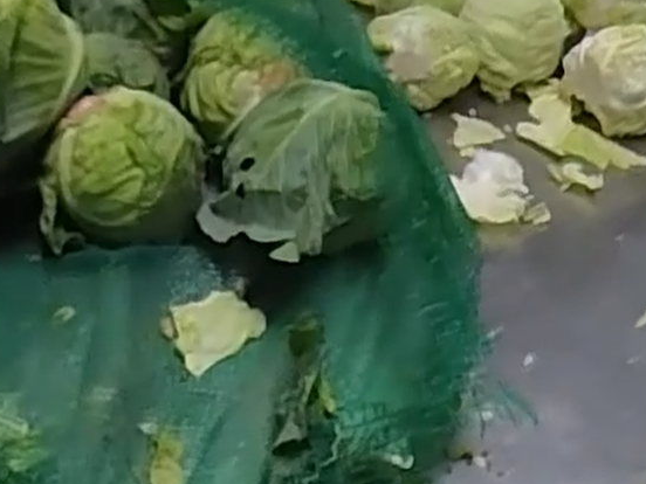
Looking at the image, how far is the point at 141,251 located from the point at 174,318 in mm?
74

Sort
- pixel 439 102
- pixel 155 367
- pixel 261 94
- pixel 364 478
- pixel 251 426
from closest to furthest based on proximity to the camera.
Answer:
pixel 364 478 < pixel 251 426 < pixel 155 367 < pixel 261 94 < pixel 439 102

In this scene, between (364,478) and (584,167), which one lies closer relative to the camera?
(364,478)

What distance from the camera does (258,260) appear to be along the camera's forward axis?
0.834 m

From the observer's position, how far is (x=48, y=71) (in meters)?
0.804

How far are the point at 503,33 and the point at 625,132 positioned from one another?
17.5 centimetres

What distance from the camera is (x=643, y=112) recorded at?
3.230 feet

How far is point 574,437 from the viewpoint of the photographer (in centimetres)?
72.1

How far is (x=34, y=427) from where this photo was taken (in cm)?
69.4

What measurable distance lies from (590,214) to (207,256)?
1.272 ft

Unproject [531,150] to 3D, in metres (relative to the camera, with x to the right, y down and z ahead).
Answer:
(0.221, -0.097, 0.977)

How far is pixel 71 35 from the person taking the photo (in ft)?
2.706

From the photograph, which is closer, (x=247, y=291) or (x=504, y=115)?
(x=247, y=291)

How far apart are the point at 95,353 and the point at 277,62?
1.028 feet

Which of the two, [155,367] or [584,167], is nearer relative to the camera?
[155,367]

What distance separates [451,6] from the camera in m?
1.093

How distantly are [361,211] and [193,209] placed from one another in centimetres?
16.5

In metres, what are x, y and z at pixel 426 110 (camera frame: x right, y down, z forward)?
(0.116, -0.148, 1.049)

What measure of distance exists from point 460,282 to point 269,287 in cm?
19.6

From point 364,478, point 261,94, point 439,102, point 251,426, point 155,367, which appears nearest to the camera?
point 364,478

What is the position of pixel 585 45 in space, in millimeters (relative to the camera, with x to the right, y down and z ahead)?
(287, -216, 999)

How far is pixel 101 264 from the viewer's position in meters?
0.827

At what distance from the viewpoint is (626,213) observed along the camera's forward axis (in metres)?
0.938
